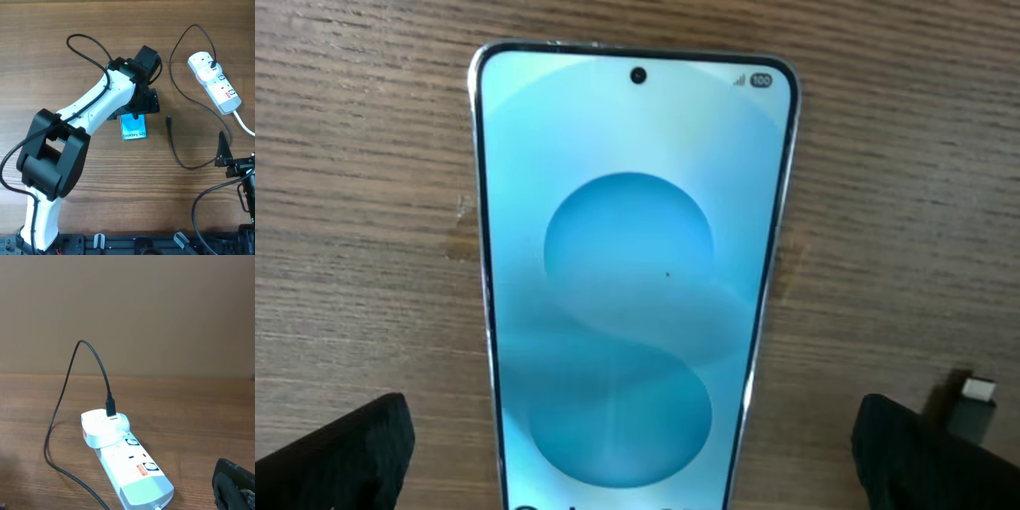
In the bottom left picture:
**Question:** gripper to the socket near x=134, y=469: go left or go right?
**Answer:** right

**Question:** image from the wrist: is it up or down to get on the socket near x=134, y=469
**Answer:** down

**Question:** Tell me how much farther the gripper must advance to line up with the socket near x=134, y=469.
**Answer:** 6.2 in

